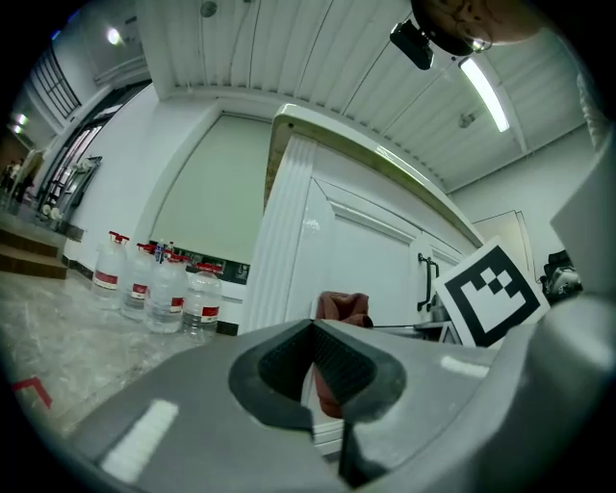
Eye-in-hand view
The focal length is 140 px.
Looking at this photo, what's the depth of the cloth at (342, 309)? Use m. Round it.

0.16 meters.

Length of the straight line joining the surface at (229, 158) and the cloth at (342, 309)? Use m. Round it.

1.89 meters.

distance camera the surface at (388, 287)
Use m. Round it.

0.23 meters.

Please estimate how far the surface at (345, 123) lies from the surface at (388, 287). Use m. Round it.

2.34 meters.

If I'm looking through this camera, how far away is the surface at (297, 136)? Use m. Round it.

0.23 meters.

